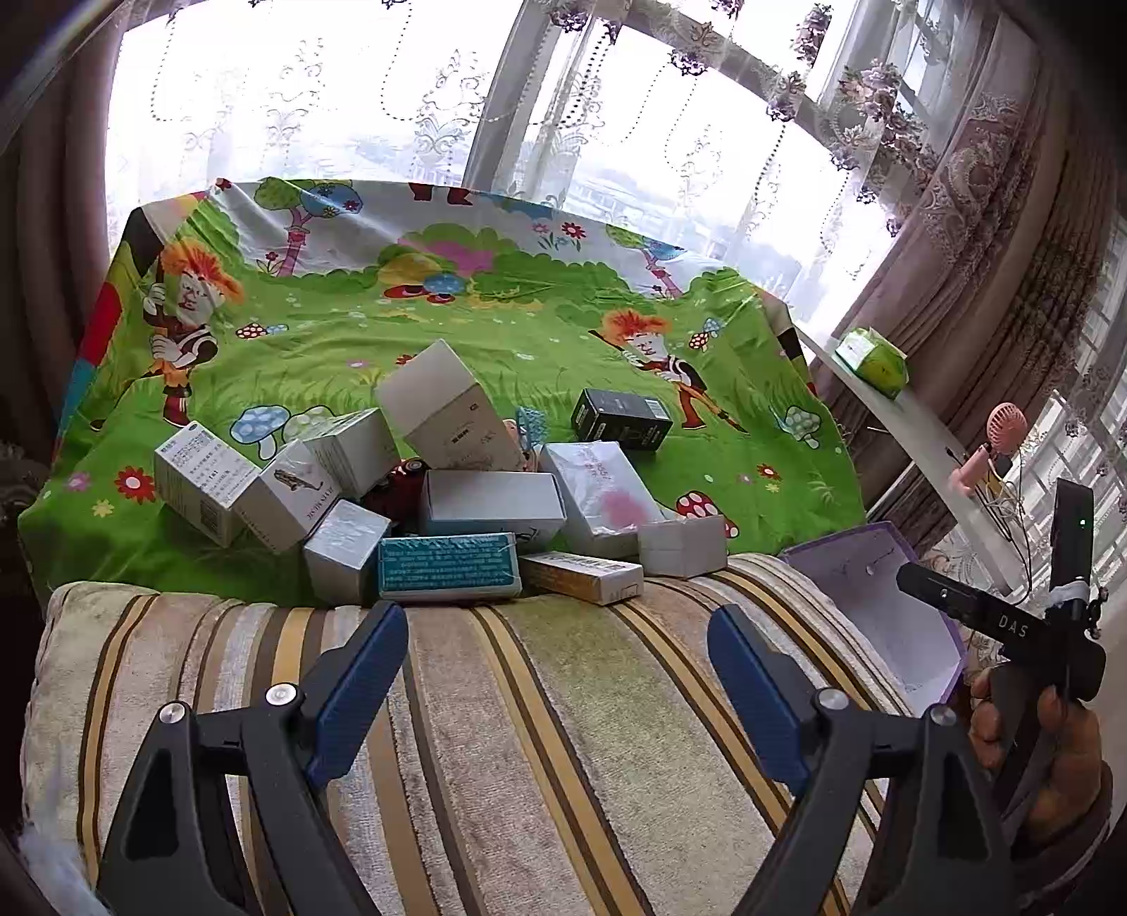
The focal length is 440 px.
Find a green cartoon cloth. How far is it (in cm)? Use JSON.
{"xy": [494, 332], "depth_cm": 49.6}
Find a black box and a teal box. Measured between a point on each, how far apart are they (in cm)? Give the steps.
Black box: at (620, 420), depth ≈ 37.3 cm
Teal box: at (448, 568), depth ≈ 20.4 cm
Difference across the image ≈ 14.6 cm
Depth difference = 37.3 - 20.4 = 16.9 cm
Distance = √(difference across the image² + depth difference²) = √(14.6² + 16.9²) = 22.3 cm
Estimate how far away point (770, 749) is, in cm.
6.8
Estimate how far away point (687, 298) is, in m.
0.641
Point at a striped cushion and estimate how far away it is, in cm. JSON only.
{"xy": [494, 705], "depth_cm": 13.8}
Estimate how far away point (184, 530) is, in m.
0.194
